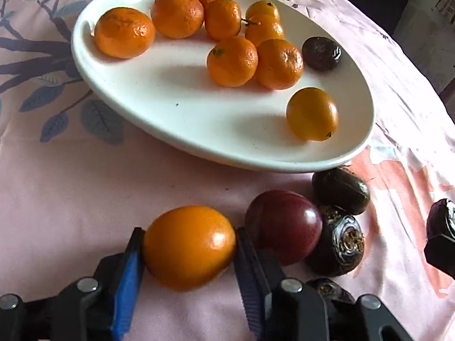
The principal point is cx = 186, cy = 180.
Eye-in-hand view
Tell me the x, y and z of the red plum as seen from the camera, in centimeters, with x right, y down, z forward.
4.4, 2.8, 11.7
